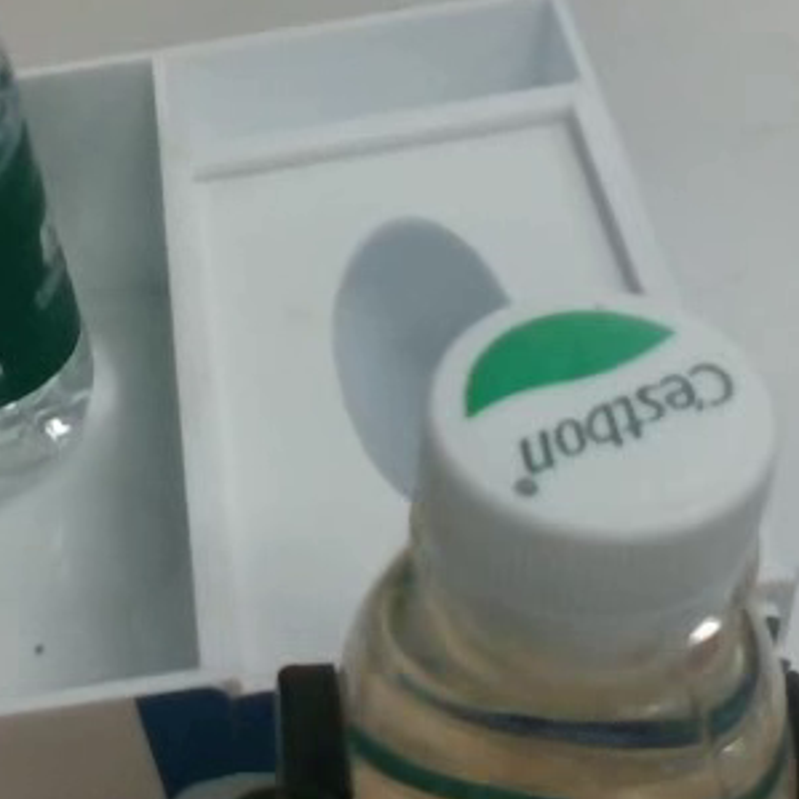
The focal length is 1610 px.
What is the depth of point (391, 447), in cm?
33.3
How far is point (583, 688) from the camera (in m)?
0.15
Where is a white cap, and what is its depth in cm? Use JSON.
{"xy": [599, 434], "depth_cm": 14.6}
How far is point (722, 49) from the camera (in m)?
0.51
